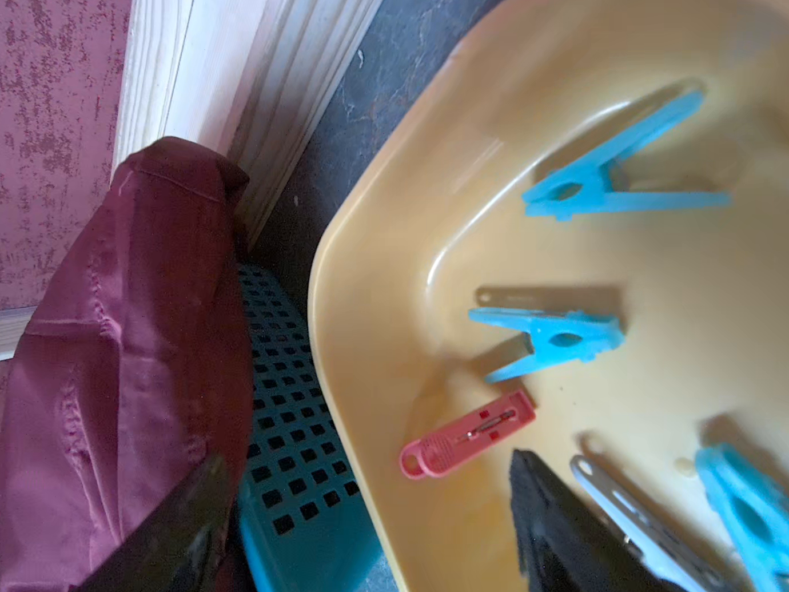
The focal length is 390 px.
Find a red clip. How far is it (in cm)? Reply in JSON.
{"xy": [457, 442], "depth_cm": 13.9}
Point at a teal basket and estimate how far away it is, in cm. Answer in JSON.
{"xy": [304, 523], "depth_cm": 16.3}
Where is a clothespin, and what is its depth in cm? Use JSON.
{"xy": [574, 191], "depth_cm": 13.6}
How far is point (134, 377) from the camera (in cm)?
14.8
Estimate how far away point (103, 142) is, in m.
0.52
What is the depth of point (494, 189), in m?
0.16
